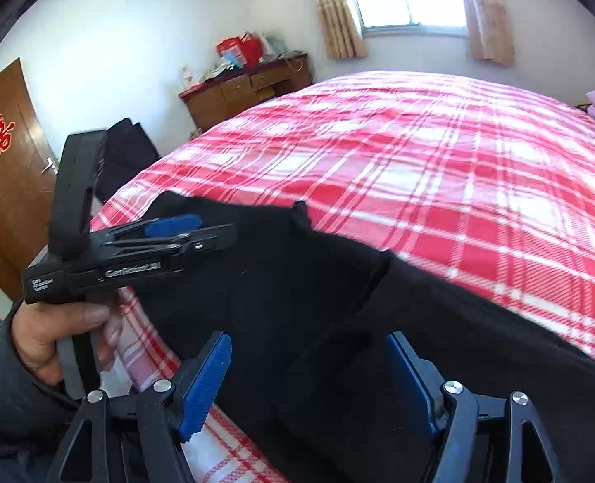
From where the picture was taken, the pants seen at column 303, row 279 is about 0.182 m away.
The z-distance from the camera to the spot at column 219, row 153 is 0.495 m.
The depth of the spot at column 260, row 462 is 0.111 m.
